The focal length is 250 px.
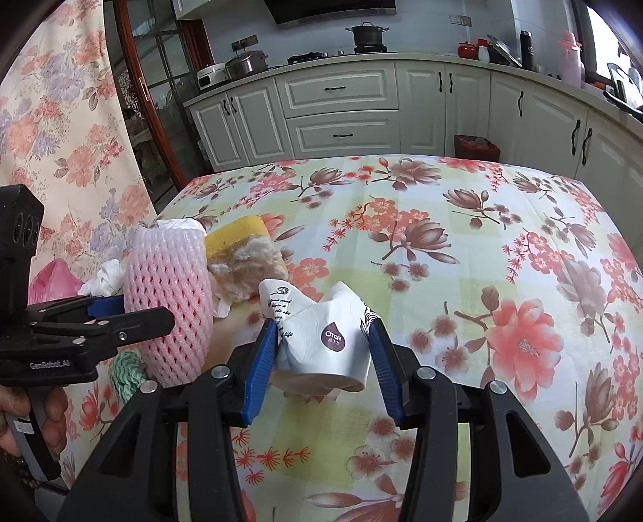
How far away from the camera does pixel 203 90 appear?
4.783 ft

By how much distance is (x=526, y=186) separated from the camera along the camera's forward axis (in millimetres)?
258

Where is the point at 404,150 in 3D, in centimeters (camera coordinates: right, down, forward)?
(53.3, -74.8, 143.1)

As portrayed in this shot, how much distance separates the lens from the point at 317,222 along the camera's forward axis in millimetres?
269

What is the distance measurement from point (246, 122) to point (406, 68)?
3.709ft

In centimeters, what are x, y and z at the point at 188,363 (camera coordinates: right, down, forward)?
(-9.4, 6.9, 14.5)

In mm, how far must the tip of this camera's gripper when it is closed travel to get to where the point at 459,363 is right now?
97

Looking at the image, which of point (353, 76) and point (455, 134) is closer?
point (353, 76)

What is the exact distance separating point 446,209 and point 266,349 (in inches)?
9.51

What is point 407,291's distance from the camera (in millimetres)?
189

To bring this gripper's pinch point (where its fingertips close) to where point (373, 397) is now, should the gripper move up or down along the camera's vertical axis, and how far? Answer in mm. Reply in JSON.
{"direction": "down", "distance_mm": 47}

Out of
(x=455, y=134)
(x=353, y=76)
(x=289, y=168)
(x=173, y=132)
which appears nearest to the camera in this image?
(x=289, y=168)

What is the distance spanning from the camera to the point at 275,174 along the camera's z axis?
1.239 feet

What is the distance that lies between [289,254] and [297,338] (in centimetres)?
14.0

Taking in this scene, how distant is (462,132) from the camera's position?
1.21 meters

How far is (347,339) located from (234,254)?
99 mm

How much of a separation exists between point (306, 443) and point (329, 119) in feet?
5.39

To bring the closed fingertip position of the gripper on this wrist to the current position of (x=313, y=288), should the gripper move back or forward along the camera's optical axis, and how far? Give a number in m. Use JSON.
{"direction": "forward", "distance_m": 0.078}

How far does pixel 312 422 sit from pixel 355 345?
2.71 inches

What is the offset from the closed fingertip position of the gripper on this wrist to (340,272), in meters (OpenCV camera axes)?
(0.014, -0.030, 0.085)

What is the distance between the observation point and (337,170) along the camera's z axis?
0.35m

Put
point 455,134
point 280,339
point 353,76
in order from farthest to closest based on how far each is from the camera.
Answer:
point 455,134, point 353,76, point 280,339

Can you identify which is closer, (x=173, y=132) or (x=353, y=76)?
(x=353, y=76)

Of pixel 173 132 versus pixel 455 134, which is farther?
pixel 173 132

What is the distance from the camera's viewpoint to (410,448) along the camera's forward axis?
0.11 metres

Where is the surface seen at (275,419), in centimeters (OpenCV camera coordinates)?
(-3.1, 10.1, 13.9)

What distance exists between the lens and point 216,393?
6.6 centimetres
